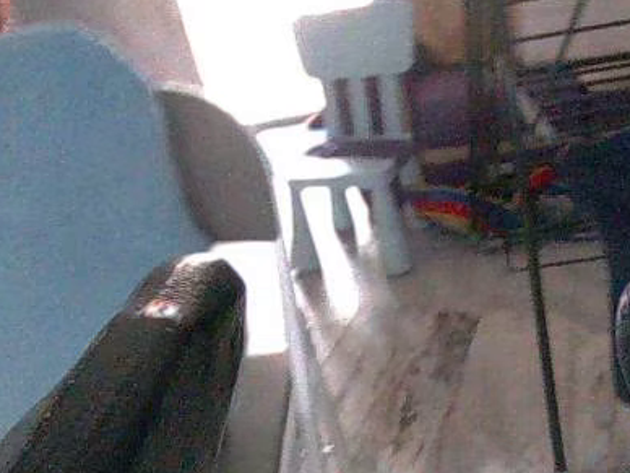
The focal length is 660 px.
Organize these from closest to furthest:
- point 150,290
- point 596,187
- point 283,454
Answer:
point 150,290 < point 596,187 < point 283,454

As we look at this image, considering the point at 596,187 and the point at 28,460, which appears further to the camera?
the point at 596,187

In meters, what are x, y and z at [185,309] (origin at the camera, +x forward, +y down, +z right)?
(0.082, 0.009, -0.015)

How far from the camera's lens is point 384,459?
3.734 ft

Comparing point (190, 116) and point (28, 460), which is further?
point (190, 116)

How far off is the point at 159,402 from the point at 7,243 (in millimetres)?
678

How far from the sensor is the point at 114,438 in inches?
2.50

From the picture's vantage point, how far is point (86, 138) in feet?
2.23

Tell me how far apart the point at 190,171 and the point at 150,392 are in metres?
0.68

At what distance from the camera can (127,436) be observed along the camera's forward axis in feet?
0.21

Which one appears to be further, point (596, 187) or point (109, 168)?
point (109, 168)

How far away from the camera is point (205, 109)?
0.74 m

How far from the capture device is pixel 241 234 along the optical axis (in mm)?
727

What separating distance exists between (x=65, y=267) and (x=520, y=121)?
0.62m

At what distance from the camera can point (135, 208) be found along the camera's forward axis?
0.68 metres

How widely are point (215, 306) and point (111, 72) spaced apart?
2.118ft

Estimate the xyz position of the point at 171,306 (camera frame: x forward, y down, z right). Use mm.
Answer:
(82, 8, -17)

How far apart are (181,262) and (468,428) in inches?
45.20

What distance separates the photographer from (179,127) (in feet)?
2.44

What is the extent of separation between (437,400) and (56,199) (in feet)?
2.67

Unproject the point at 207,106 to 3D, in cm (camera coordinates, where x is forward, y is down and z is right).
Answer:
(74.5, -14.2, -11.6)

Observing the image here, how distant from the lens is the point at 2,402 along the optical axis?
687 millimetres

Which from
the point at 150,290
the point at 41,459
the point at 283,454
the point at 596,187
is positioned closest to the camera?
the point at 41,459
